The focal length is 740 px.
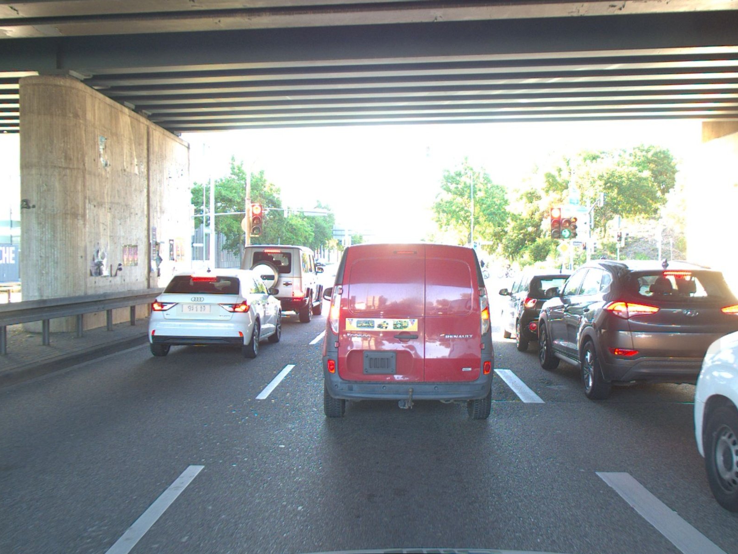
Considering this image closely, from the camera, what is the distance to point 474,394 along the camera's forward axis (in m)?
7.25

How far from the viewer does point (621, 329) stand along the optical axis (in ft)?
27.8

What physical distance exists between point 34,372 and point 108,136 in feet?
24.7

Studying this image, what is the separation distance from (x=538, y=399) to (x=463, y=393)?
2.01m

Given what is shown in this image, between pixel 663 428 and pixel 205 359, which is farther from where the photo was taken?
pixel 205 359

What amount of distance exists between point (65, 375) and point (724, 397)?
28.0 feet

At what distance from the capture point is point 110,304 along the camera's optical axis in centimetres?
1412

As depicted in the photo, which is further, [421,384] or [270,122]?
[270,122]

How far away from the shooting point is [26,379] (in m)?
9.80

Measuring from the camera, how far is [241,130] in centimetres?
2184

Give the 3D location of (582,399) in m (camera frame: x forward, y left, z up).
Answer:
(8.95, -2.60, -1.41)

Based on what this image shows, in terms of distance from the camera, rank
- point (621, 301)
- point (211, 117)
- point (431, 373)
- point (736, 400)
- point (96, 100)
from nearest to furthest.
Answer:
point (736, 400), point (431, 373), point (621, 301), point (96, 100), point (211, 117)

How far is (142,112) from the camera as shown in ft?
63.0

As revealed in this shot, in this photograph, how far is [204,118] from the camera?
2001 cm

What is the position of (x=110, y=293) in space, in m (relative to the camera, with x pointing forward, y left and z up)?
(14.84, 5.06, -0.32)

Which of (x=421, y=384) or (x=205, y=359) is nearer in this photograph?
(x=421, y=384)

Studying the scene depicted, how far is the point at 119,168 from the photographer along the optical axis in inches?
667

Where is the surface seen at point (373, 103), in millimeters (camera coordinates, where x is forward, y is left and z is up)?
(18140, -110, 4027)

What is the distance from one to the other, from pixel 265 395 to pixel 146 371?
8.91 ft

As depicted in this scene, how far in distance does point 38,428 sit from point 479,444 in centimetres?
416

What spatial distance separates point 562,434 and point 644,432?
155 cm

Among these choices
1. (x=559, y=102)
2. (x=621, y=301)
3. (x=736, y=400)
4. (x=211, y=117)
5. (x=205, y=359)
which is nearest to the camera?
(x=736, y=400)

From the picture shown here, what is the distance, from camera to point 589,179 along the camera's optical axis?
235ft
